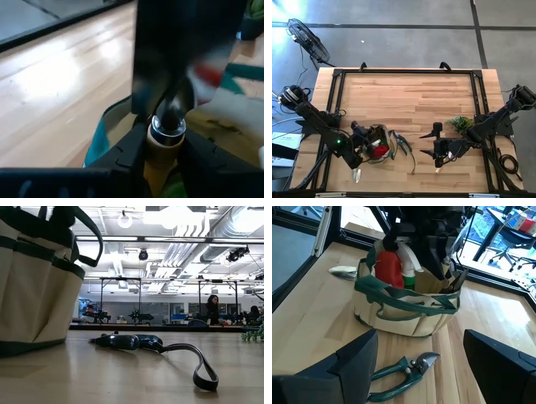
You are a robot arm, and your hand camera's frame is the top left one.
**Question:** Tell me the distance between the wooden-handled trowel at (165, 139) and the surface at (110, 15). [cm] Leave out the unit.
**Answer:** 53.7

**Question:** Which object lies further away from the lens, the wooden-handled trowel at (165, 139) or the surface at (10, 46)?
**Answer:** surface at (10, 46)

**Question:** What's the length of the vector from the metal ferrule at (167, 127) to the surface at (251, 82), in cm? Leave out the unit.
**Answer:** 32.2

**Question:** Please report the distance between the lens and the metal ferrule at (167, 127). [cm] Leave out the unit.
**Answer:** 7.8

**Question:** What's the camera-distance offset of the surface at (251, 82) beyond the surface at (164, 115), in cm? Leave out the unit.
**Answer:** 24.4

